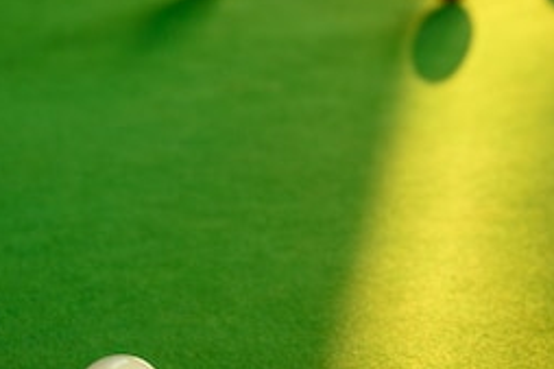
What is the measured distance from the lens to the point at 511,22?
7.78ft

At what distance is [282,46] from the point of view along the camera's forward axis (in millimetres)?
2357

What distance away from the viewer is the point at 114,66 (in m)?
2.36

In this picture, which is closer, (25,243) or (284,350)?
(284,350)

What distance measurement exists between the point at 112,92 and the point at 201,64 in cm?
14

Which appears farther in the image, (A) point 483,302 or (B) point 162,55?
(B) point 162,55

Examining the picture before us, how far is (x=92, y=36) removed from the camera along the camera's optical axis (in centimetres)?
250

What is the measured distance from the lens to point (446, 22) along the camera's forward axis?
2.40 meters

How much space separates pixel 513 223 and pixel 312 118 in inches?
17.7

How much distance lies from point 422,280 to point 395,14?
92 cm

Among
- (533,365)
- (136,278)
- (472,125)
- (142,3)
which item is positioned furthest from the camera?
(142,3)

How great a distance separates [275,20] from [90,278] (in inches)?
35.4

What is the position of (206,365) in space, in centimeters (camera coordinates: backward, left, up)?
(-145, 6, -16)

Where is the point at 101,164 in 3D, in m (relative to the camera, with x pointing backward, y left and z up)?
(-2.00, 0.22, 0.02)

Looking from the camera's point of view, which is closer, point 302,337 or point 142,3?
point 302,337

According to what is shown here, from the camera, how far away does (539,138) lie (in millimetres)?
1964

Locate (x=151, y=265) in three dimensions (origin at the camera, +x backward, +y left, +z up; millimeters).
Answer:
(-1690, 131, -84)

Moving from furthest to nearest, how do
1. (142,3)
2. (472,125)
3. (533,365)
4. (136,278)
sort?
(142,3)
(472,125)
(136,278)
(533,365)

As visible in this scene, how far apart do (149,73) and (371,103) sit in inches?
14.6

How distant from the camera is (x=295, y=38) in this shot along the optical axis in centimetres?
239

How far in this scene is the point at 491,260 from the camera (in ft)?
5.36

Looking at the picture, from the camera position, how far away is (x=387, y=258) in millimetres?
1655

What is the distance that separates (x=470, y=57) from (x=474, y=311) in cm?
80
